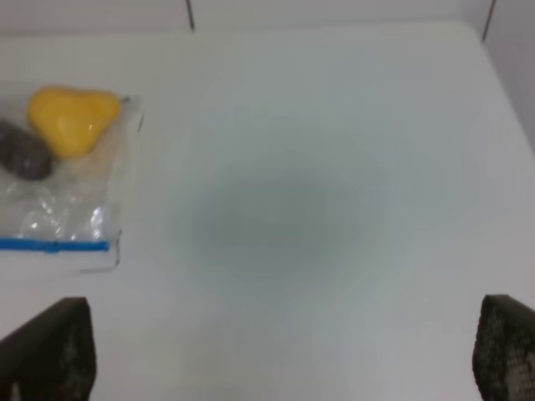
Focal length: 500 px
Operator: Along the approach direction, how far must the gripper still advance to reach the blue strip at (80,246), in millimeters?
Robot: 300 millimeters
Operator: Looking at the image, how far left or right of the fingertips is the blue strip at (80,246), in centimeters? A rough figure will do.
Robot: 17 centimeters left
